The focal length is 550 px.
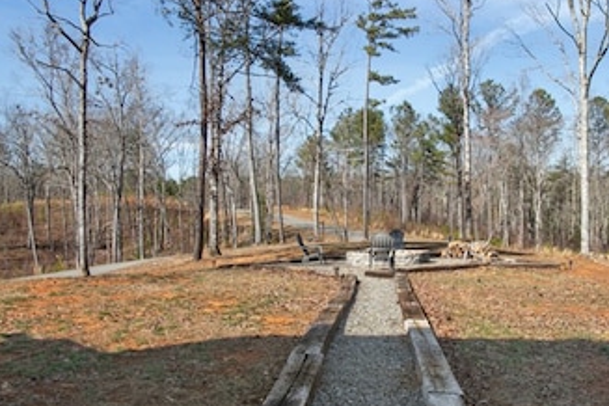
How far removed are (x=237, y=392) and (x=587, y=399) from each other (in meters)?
3.03

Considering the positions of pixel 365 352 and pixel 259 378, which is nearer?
pixel 259 378

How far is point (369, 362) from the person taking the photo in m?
5.99

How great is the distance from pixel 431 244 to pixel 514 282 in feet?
30.7

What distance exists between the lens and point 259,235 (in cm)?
2724

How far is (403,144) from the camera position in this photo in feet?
145

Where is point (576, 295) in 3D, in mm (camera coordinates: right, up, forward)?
(5072, -1720, 9660)

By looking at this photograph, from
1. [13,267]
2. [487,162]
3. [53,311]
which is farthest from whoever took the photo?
[487,162]

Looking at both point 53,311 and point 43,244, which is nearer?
point 53,311

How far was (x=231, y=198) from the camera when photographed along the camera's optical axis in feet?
102

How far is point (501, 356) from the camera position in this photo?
19.3ft

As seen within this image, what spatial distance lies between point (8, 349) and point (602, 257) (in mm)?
16823

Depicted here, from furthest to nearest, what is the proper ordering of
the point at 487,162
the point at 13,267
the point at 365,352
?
the point at 487,162 > the point at 13,267 > the point at 365,352

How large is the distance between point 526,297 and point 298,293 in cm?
417

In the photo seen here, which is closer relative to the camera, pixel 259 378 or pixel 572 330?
pixel 259 378

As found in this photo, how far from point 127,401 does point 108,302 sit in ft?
15.9

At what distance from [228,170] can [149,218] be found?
14.6 m

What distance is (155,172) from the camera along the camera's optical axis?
34.7 meters

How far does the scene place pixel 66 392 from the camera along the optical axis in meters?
5.01

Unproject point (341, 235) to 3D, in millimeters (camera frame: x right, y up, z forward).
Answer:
(2474, -2015, 34040)

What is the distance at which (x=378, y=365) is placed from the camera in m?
5.83

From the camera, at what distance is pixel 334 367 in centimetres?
584

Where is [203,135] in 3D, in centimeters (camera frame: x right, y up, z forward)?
(-266, 188, 1596)
